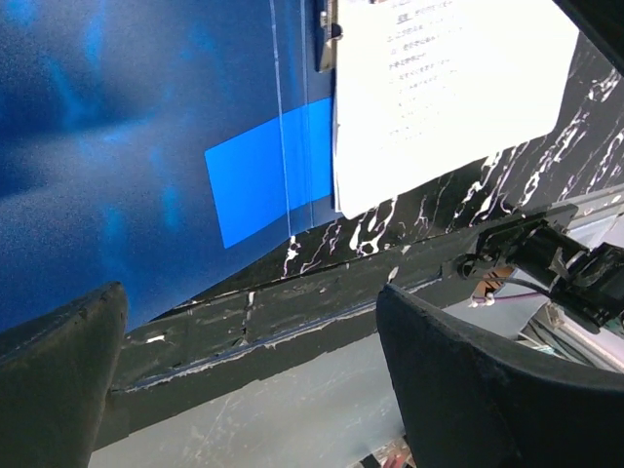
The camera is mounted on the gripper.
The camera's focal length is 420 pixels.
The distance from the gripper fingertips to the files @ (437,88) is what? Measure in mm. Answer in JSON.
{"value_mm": 221}

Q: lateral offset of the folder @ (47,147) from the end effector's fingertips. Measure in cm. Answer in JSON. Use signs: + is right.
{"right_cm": -9.2}

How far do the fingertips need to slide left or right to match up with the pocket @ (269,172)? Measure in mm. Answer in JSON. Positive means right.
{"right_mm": 10}

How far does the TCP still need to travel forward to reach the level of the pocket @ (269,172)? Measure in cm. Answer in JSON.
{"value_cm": 11.6}

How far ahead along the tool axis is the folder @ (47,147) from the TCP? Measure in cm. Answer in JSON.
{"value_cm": 7.0}

